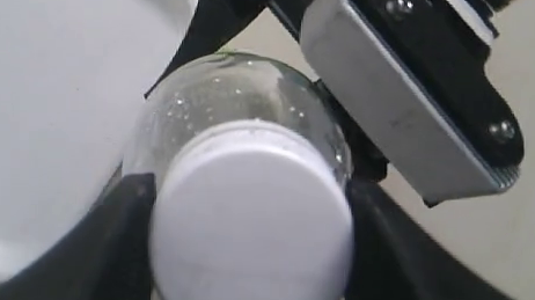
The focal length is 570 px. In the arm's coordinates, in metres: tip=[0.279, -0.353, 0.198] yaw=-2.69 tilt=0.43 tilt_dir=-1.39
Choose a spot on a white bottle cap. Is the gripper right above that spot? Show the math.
White bottle cap: at (253, 244)
Spot straight below the gripper: (206, 141)
Error right in the picture ~ -0.003 m
Error up in the picture ~ 0.000 m
Picture right, in the arm's axes = (cos(yaw), sin(yaw)) = (cos(-2.69), sin(-2.69)) = (-0.900, -0.436)
Picture up, in the arm's axes = (-sin(yaw), cos(yaw)) = (0.436, -0.900)
Move = error right * picture right + error up * picture up = -0.003 * (-0.900, -0.436) + 0.000 * (0.436, -0.900) = (0.003, 0.001) m
Target = tip + move = (0.279, -0.353) + (0.003, 0.001) = (0.282, -0.352) m
Distance to move = sqrt(0.003**2 + 0.001**2) = 0.003 m
Lined up (within 0.02 m)? 0.003 < 0.02, so yes
